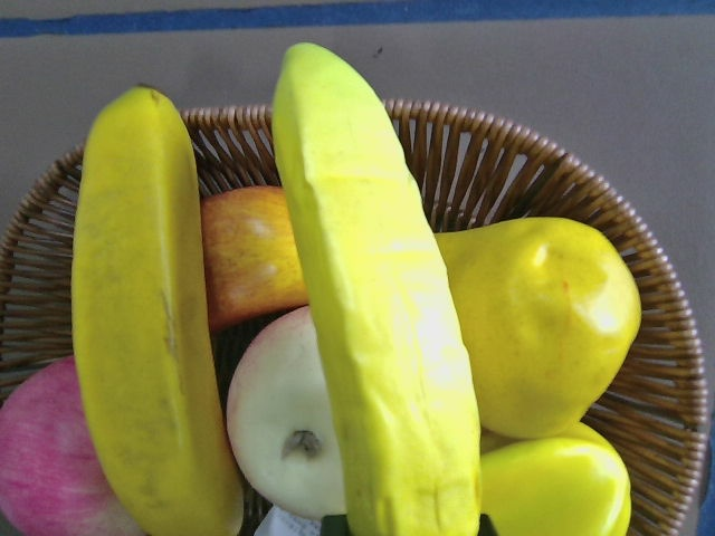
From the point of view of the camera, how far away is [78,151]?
22.7 centimetres

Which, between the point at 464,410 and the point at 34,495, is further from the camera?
the point at 34,495

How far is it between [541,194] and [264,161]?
0.115m

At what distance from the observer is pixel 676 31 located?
208mm

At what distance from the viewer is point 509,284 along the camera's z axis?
156 millimetres

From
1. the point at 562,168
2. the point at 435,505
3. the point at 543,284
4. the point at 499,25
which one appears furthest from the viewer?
the point at 499,25

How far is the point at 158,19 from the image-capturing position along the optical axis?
0.859ft

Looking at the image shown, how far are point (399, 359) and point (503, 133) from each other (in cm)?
11.4

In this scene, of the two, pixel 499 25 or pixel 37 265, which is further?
pixel 37 265

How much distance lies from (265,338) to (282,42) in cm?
14.5

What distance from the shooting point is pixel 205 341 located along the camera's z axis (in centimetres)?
18.1

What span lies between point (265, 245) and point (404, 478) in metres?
0.118

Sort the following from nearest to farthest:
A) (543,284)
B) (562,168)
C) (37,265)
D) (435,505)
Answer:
(435,505) → (543,284) → (562,168) → (37,265)

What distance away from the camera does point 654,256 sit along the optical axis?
0.577 ft

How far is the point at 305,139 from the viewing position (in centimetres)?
11.1

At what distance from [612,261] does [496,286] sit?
0.124ft

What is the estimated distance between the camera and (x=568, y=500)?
16.7 centimetres

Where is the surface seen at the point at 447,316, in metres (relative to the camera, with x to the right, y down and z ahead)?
(0.019, 0.011, 0.108)

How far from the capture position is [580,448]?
17.3 centimetres

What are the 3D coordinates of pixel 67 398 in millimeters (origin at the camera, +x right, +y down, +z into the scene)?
(-113, 51, 201)

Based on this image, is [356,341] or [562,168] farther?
[562,168]

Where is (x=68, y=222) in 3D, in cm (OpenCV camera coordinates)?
(-14.0, -2.1, 24.9)
